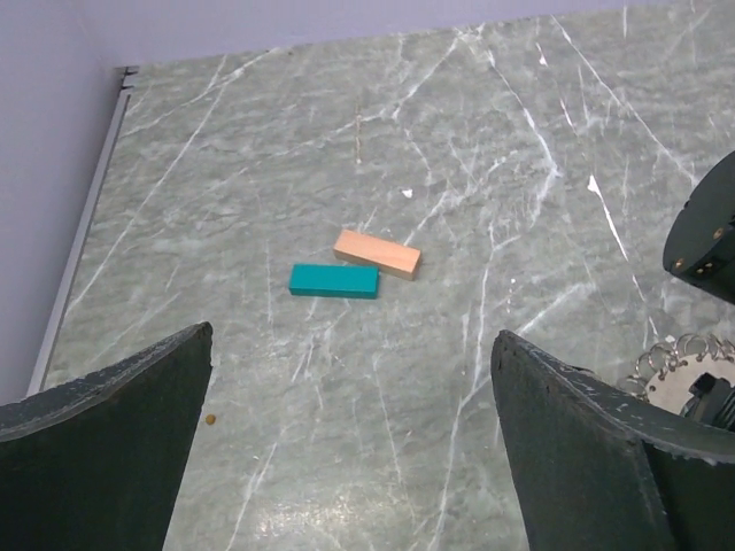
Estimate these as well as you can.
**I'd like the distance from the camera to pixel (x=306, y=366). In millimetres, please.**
Approximately 402mm

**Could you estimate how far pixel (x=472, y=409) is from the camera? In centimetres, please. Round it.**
Approximately 37cm

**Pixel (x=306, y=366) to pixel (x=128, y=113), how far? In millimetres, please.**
Approximately 412mm

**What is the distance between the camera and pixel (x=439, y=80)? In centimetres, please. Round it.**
Approximately 58cm

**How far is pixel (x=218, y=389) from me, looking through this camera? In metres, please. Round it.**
Approximately 0.40m

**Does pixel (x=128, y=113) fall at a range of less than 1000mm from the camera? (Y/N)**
Y

